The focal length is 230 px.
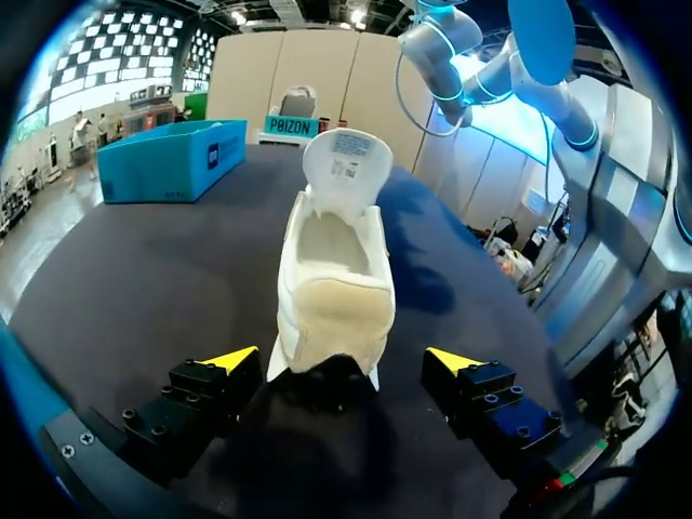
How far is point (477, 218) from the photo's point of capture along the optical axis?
2.351 metres

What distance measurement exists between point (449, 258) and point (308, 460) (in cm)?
37.7

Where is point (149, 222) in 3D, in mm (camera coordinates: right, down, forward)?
(-346, -76, 293)

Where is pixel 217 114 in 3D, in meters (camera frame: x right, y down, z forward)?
(-1.404, -1.683, 1.848)

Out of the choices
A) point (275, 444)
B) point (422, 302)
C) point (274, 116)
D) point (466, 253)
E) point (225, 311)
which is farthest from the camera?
point (274, 116)

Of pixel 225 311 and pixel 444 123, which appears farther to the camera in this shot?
pixel 444 123

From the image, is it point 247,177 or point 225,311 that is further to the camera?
point 247,177

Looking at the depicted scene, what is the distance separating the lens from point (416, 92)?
1.558 meters

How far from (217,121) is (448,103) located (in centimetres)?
68.8

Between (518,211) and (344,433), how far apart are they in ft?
10.193

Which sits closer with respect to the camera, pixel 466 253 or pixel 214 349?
pixel 214 349

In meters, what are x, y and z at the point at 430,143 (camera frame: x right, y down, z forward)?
(0.842, -1.178, 1.874)

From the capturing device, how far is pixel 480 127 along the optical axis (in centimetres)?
134.5

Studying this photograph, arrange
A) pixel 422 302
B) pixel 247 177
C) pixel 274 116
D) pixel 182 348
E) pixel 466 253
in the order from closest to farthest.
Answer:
pixel 182 348
pixel 422 302
pixel 466 253
pixel 247 177
pixel 274 116

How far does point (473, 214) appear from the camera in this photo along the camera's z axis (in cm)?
232.2

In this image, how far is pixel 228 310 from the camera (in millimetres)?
211

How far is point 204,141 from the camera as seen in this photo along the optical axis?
0.343m

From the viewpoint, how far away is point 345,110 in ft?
5.910

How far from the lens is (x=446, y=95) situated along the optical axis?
1.409ft

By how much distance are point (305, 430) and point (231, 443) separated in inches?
2.34

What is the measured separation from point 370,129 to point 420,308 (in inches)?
82.42

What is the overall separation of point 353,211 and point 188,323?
0.639 feet

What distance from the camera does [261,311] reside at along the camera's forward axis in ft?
0.725
